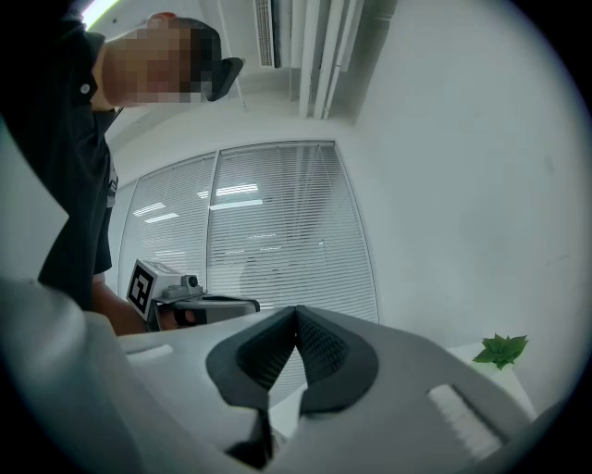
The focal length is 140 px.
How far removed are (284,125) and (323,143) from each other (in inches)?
17.39

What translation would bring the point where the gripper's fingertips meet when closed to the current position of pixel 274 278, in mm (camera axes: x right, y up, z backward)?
(-128, -221, -735)

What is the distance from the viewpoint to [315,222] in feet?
3.111

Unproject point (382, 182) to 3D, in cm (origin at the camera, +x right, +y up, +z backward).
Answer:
(72.7, 43.2, -102.9)

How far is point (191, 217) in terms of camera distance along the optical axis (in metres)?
0.923

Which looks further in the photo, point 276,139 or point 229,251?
point 276,139

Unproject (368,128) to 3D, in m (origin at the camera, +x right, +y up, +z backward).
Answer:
(0.680, 0.994, -1.038)

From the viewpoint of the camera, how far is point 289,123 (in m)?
1.204

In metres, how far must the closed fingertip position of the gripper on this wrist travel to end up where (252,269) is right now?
0.810

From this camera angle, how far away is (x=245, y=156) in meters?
1.089

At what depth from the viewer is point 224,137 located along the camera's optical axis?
44.71 inches

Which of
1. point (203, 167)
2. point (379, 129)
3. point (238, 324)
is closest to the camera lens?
point (238, 324)

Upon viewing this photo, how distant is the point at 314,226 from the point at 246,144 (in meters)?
0.955

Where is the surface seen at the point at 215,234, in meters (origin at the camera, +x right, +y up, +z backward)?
(-0.558, -0.004, -0.898)

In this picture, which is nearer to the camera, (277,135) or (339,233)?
(339,233)

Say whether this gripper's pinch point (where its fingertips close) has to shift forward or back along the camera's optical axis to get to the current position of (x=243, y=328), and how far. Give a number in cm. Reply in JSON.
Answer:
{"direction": "back", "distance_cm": 4.0}

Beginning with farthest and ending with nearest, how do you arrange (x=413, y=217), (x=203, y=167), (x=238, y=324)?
1. (x=203, y=167)
2. (x=413, y=217)
3. (x=238, y=324)

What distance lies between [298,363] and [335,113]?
2.341 m

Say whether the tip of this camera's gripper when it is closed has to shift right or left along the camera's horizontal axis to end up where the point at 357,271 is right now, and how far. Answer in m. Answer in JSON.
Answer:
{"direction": "right", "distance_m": 0.416}

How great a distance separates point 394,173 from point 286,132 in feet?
3.332

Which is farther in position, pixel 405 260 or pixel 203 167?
pixel 203 167

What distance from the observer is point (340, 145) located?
1.149m

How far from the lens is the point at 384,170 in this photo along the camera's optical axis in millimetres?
1021

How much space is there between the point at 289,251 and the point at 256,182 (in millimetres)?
584

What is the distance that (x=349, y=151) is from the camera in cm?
113.6

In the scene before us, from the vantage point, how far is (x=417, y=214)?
71.0 centimetres

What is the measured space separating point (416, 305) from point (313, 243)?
0.891m
